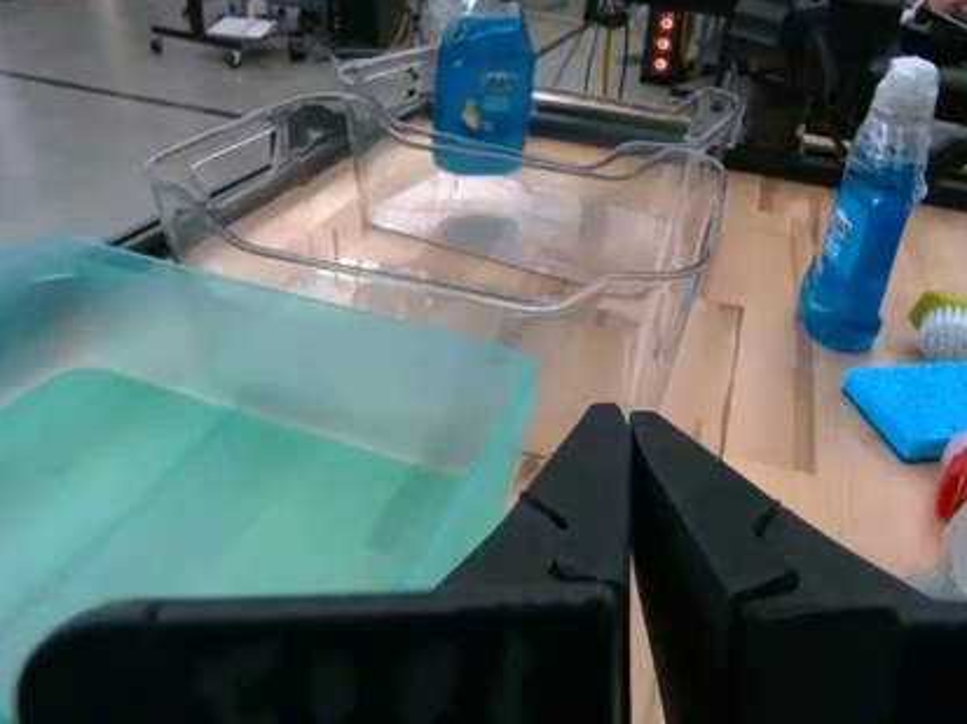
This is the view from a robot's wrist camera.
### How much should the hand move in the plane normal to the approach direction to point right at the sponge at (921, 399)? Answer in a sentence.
The sideways and vertical offset from the gripper's axis to the sponge at (921, 399) is 17.7 cm right and 12.6 cm down.

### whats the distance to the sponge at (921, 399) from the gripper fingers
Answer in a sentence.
The Euclidean distance from the gripper fingertips to the sponge at (921, 399) is 34.3 cm.

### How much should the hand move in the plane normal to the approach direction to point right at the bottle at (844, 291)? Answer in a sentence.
The alignment correction needed for the bottle at (844, 291) in the end effector's frame is 15.3 cm right and 8.7 cm down.

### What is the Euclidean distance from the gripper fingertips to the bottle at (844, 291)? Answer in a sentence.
Distance from the claw tips to the bottle at (844, 291) is estimated at 37.3 cm.

